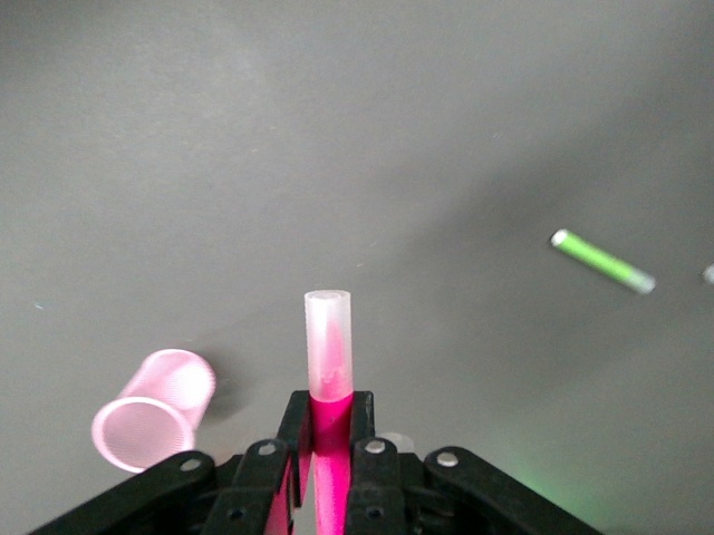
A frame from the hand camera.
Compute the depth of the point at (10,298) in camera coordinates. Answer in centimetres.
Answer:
45.9 centimetres.
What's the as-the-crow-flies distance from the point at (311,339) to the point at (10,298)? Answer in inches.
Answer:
18.8 inches.
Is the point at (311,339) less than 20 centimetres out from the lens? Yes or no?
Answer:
Yes.
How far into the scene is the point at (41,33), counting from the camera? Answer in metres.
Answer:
0.378 metres.
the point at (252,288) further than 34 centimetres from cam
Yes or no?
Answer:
Yes.
